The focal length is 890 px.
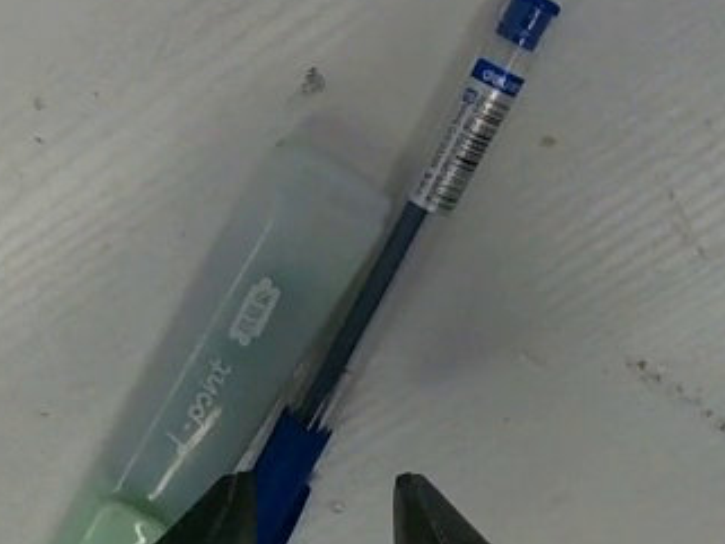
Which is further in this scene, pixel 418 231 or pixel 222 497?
pixel 418 231

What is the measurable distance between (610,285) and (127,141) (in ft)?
0.30

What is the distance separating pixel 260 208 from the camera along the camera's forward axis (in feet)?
0.53

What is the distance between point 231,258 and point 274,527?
56 millimetres

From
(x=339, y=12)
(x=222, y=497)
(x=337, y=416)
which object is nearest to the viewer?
(x=222, y=497)

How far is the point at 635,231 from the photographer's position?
0.16 m

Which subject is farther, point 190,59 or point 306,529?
point 306,529

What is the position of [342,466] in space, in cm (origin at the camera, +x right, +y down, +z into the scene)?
(-0.4, 3.9, 17.7)

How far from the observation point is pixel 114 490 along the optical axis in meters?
0.17

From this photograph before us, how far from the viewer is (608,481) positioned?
0.17 metres

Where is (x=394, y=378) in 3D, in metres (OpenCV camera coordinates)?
(0.006, 0.021, 0.171)

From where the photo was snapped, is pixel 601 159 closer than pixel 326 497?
Yes

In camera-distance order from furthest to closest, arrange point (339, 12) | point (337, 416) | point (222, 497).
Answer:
point (337, 416)
point (339, 12)
point (222, 497)

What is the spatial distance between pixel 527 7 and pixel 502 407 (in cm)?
7.3

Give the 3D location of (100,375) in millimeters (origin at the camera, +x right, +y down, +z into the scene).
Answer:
(-52, 21, 173)

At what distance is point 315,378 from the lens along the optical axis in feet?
0.56

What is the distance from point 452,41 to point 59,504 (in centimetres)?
12.2

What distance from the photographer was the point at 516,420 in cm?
17.2

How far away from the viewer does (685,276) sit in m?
0.16

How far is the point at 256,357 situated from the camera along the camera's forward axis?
165 mm

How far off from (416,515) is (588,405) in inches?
2.24

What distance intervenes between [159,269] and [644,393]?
9.5 cm

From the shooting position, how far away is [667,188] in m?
0.16
